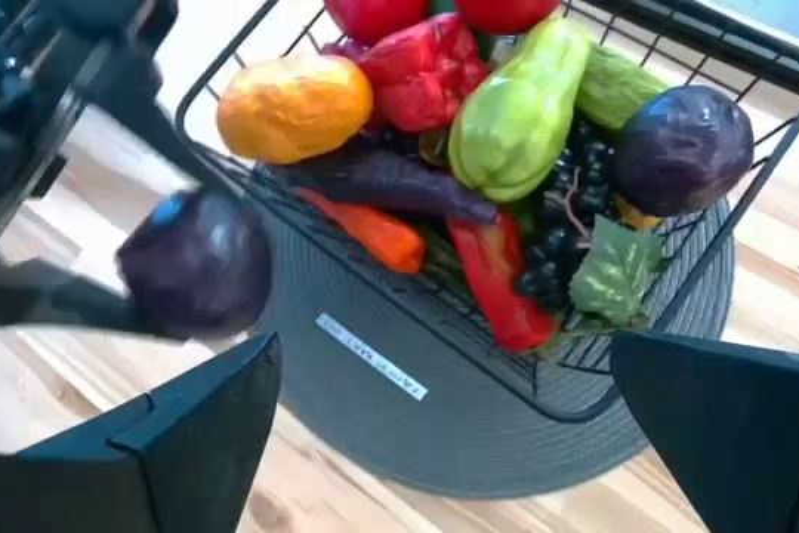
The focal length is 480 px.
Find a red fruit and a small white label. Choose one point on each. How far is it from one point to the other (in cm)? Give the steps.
Red fruit: pixel (360, 27), depth ≈ 29.1 cm
Small white label: pixel (381, 363), depth ≈ 35.3 cm
Offset in the image plane ≈ 21.7 cm
Depth offset = 35.3 - 29.1 = 6.2 cm
Straight-line distance = √(offset in the image plane² + depth offset²) = √(21.7² + 6.2²) = 22.6 cm
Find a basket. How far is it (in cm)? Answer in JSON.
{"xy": [679, 34], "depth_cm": 37.7}
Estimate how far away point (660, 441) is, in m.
0.091
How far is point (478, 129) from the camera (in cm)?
24.2
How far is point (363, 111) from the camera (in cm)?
28.1
